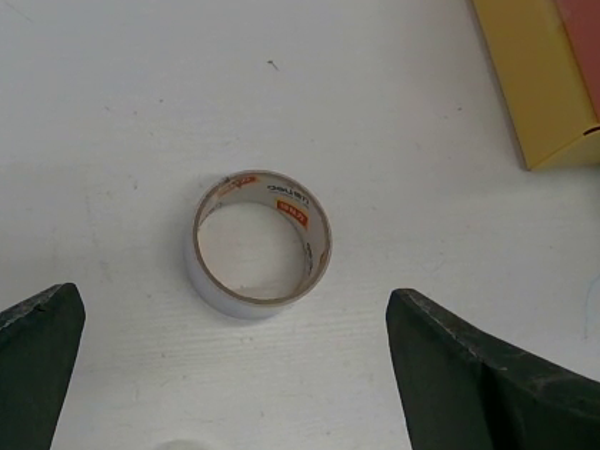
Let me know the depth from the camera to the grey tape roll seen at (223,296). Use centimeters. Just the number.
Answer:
31.9
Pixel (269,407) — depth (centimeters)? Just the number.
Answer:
34.1
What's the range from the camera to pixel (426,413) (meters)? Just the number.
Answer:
0.120
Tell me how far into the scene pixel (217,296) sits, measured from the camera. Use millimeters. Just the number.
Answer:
326
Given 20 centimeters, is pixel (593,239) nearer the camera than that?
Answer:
no
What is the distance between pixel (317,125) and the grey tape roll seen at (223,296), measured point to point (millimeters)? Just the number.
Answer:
159
